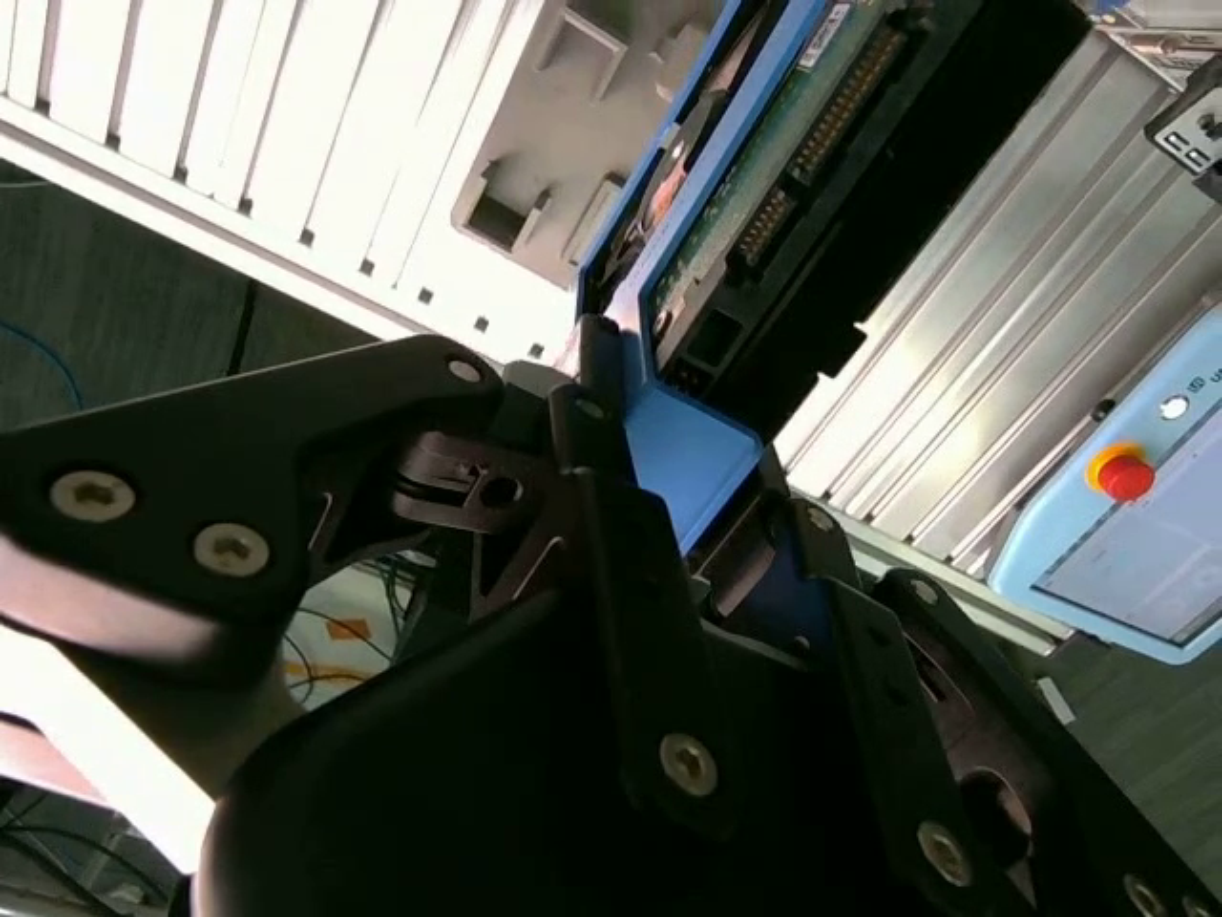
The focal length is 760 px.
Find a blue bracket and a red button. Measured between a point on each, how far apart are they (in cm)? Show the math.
Blue bracket: pixel (697, 449), depth ≈ 13.3 cm
Red button: pixel (1121, 472), depth ≈ 47.2 cm
Offset in the image plane ≈ 30.8 cm
Depth offset = 47.2 - 13.3 = 33.9 cm
Straight-line distance = √(offset in the image plane² + depth offset²) = √(30.8² + 33.9²) = 45.8 cm
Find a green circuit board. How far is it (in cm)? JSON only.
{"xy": [793, 144], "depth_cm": 11.9}
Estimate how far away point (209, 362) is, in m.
1.415
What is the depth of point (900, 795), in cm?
7.6
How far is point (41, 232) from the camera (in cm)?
129.8
